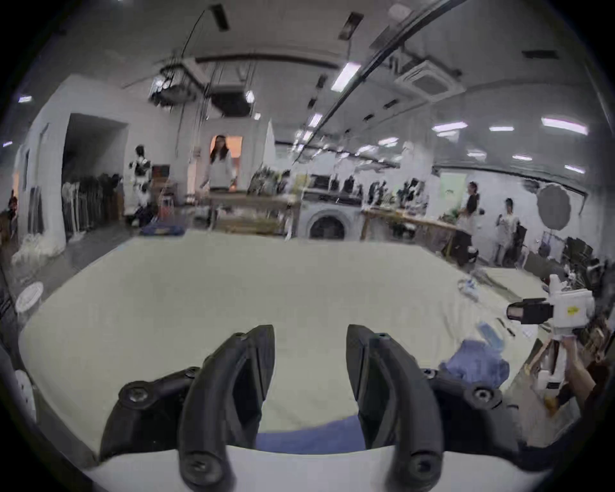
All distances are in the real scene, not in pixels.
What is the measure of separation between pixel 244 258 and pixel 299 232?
0.95 m

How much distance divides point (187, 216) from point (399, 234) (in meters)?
5.22

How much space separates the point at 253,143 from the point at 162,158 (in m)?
3.08

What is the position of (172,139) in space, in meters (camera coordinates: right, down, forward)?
(-4.308, -3.426, 4.109)

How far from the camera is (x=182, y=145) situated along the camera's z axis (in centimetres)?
434.8

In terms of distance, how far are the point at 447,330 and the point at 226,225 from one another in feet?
6.14

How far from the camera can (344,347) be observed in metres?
0.40

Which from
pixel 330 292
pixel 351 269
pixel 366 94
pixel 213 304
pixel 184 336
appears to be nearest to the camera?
pixel 184 336

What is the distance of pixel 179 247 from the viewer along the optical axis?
73.7cm

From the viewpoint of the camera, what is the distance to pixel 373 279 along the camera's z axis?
0.75m

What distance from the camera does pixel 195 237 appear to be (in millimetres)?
886

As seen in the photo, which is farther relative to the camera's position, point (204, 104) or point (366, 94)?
point (366, 94)

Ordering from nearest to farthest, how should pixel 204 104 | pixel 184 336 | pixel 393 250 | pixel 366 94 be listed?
1. pixel 184 336
2. pixel 393 250
3. pixel 204 104
4. pixel 366 94

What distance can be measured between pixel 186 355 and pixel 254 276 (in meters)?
0.38

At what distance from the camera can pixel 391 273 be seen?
82.1cm

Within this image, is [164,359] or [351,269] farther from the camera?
[351,269]

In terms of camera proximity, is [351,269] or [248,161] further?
[248,161]

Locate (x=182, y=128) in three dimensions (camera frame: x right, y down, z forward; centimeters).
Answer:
(-403.1, -379.1, 414.7)

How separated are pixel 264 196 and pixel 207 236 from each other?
87.6cm

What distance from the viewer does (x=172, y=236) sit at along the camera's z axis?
827 millimetres

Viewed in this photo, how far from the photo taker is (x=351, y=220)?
5.624ft

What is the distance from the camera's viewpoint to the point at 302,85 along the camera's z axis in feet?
18.36

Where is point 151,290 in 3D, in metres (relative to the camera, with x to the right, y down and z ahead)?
(-0.483, 0.136, 0.420)
